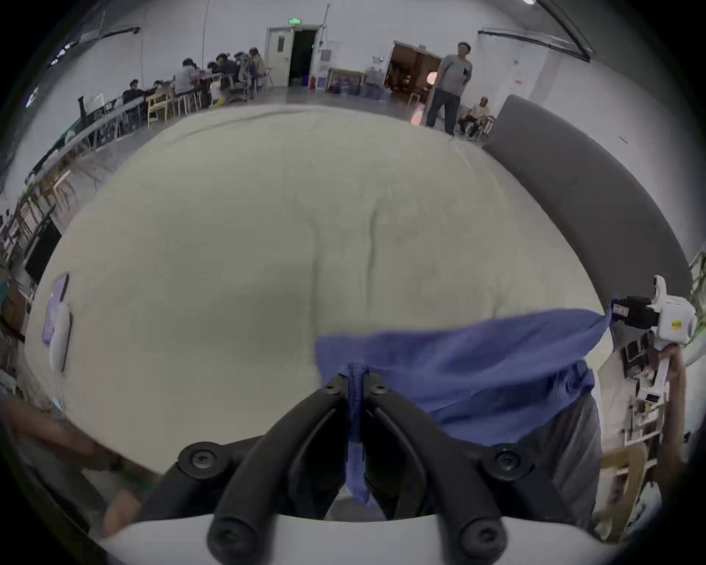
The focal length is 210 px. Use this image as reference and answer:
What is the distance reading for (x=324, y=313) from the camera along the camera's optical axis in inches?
9.98

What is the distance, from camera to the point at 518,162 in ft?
2.71

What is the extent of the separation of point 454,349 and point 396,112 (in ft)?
17.77

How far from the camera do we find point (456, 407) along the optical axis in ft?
0.56

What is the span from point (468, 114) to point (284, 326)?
5933 millimetres

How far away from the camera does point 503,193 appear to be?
2.099ft

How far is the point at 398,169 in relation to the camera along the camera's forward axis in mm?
516

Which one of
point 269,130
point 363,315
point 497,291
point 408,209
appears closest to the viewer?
point 363,315

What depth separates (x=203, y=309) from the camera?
22.3 cm

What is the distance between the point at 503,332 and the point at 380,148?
0.62 metres

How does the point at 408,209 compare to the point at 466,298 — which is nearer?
the point at 466,298

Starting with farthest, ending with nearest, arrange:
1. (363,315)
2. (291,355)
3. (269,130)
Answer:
(269,130) > (363,315) > (291,355)

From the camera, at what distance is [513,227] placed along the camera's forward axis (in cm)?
49.3

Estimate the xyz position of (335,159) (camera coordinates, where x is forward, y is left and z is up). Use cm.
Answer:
(48.3, 4.6, 32.2)

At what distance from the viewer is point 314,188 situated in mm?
392

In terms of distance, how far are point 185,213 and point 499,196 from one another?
0.93 meters

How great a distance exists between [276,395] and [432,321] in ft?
0.71

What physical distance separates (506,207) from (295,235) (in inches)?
27.24

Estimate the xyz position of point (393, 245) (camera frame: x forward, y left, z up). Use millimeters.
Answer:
(340, -68, 63)

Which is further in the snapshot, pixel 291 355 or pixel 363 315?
pixel 363 315

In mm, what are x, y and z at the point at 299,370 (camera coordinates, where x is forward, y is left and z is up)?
(212, 59, -96)

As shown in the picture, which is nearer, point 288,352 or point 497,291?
point 288,352

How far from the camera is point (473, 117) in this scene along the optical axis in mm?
3382
